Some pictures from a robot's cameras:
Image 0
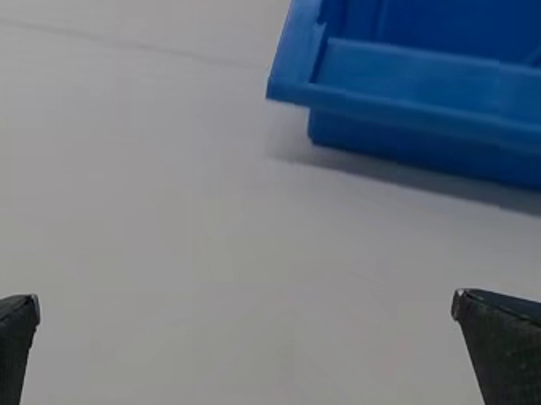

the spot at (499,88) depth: 224mm
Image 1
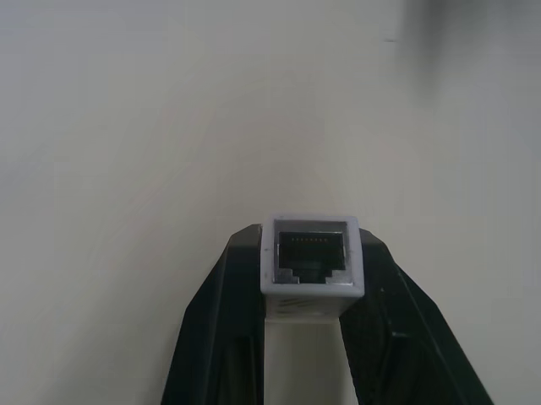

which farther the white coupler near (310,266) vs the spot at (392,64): the spot at (392,64)
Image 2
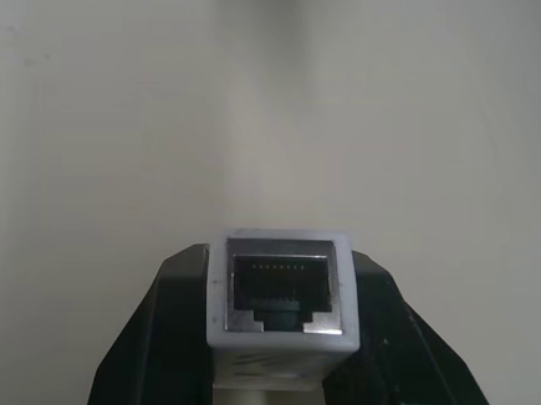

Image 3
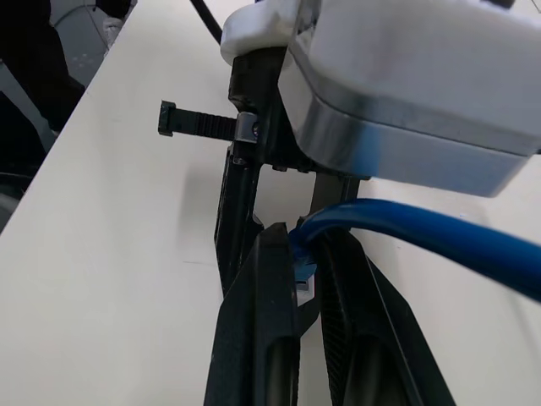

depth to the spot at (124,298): 140mm
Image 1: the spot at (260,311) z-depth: 62mm
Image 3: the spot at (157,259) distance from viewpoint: 150mm
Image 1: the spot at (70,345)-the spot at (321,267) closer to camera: the spot at (321,267)
